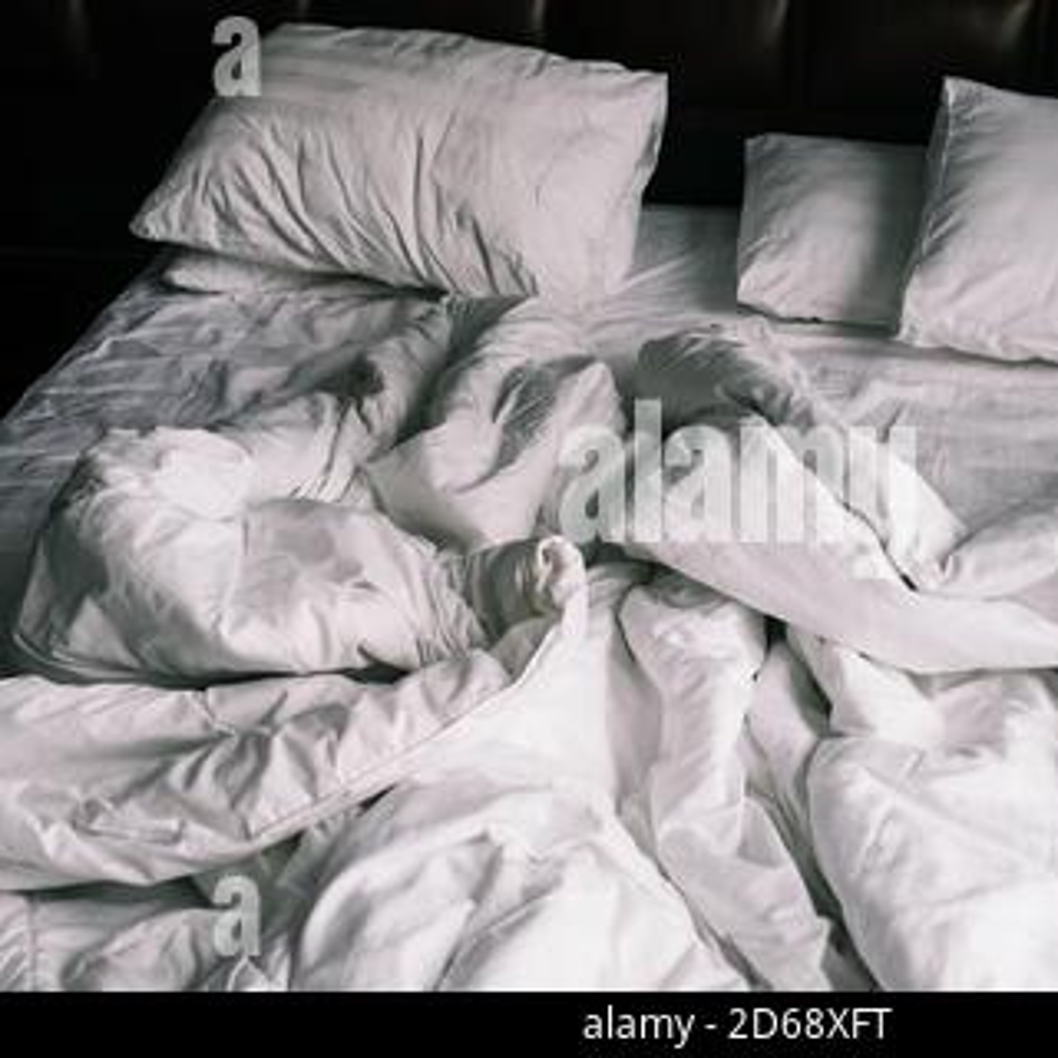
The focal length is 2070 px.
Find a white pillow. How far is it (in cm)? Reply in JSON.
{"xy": [424, 163], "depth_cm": 271.3}
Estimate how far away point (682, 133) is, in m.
3.055
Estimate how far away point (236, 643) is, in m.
1.964
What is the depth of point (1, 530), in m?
2.311
